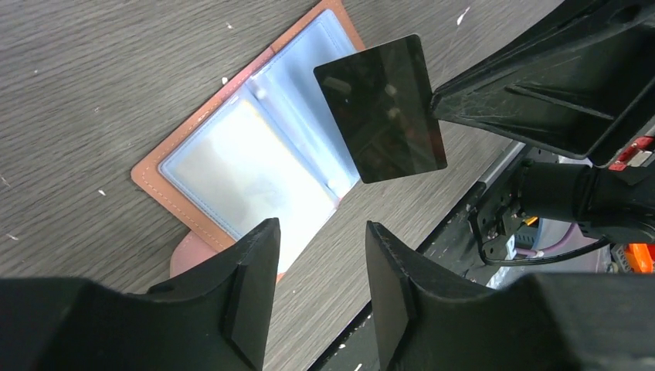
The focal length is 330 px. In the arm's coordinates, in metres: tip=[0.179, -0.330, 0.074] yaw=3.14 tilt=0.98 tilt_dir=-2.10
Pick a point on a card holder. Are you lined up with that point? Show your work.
Card holder: at (283, 85)
Going straight down, the gripper lands at: (265, 213)
Offset right in the picture ≈ 0.011 m
Offset up in the picture ≈ 0.073 m
Picture right, in the arm's axes = (cos(yaw), sin(yaw)) = (cos(3.14), sin(3.14)) = (-1.000, 0.002)
Picture up, in the arm's axes = (-sin(yaw), cos(yaw)) = (-0.002, -1.000)
Move = offset right · picture right + offset up · picture up = 0.011 · (-1.000, 0.002) + 0.073 · (-0.002, -1.000) = (-0.011, -0.073) m
Goal = tip + move = (0.179, -0.330) + (-0.011, -0.073) = (0.168, -0.403) m
Length of the move = √((-0.011)² + (-0.073)²) = 0.074 m
Lined up (within 0.02 m)? 0.074 ≥ 0.02, so no
